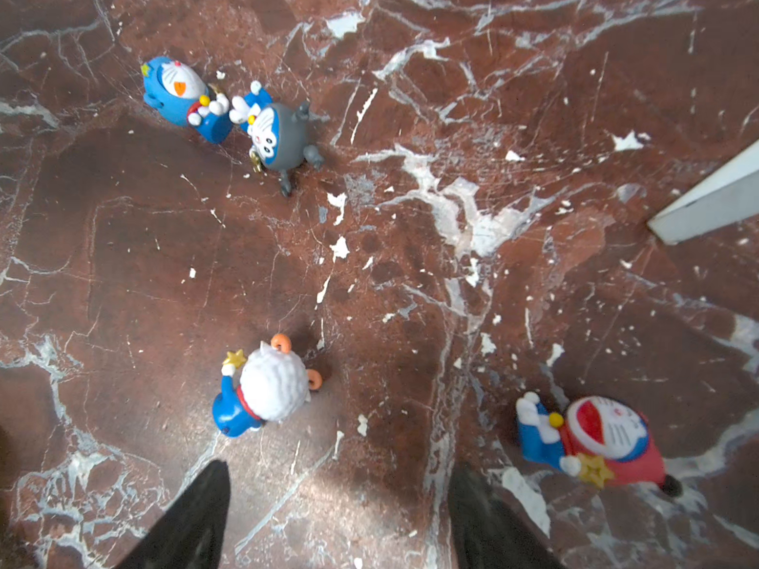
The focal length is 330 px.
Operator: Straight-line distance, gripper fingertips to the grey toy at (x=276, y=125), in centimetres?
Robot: 13.9 centimeters
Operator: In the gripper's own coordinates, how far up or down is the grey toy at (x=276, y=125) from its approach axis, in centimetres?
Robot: up 8.1 centimeters
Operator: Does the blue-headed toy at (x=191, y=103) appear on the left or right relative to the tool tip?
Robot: left
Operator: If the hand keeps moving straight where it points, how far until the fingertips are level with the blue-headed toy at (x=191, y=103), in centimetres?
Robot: 13.8 centimeters
